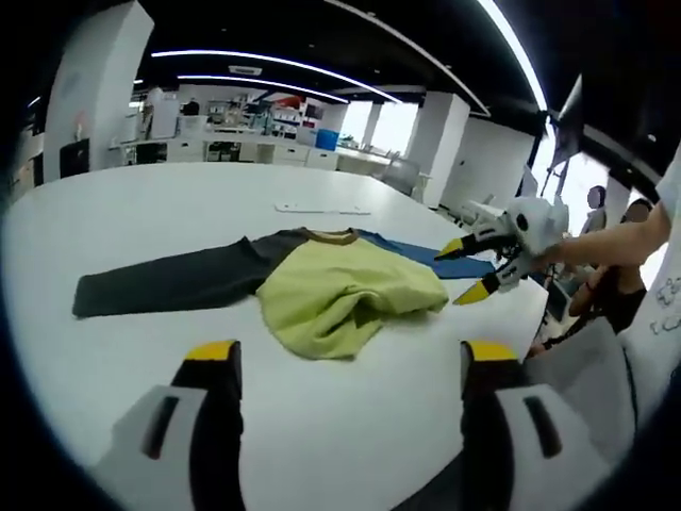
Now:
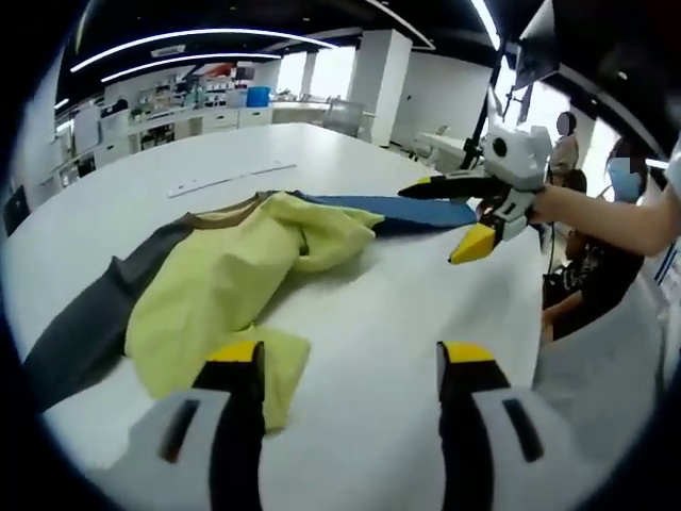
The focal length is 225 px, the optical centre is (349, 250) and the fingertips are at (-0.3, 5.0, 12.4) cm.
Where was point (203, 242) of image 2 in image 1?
[318, 250]
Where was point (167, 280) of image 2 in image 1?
[296, 264]
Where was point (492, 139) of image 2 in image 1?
[516, 215]
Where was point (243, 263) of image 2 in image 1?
[349, 275]
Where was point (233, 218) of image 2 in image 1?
[339, 240]
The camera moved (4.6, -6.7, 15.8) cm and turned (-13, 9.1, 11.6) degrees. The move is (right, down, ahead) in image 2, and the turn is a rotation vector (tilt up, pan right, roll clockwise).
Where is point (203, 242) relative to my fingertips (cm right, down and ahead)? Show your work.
Same point in image 1: (318, 250)
Lens distortion: too large to triangulate
Depth by eye ≈ 22.7 cm
Right of the camera ≈ -17.3 cm
Down from the camera ≈ -1.0 cm
From the fingertips = (right, down, depth) − fingertips = (-17.3, -1.0, 22.7) − (-0.3, 5.0, 12.4) = (-17.0, -6.0, 10.3) cm
Between the fingers? no
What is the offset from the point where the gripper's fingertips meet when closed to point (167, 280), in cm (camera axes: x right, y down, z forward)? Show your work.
Same point in image 1: (296, 264)
Lens distortion: too large to triangulate
Depth by eye ≈ 17.2 cm
Right of the camera ≈ -18.5 cm
Down from the camera ≈ 3.1 cm
From the fingertips = (right, down, depth) − fingertips = (-18.5, 3.1, 17.2) − (-0.3, 5.0, 12.4) = (-18.2, -1.9, 4.8) cm
Between the fingers? no
